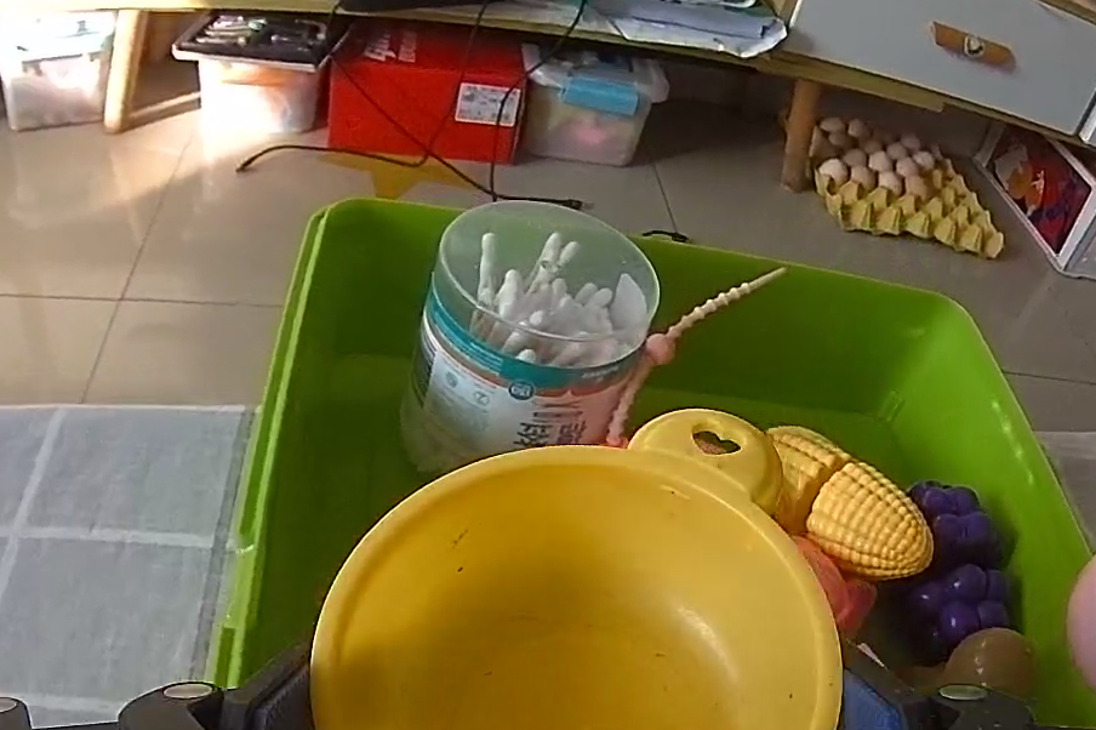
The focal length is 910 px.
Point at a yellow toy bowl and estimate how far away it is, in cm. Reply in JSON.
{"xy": [581, 661], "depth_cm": 14.3}
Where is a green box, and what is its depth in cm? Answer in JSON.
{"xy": [877, 366], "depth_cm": 36.2}
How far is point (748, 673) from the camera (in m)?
0.137
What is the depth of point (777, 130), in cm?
129.8
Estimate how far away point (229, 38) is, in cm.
91.0
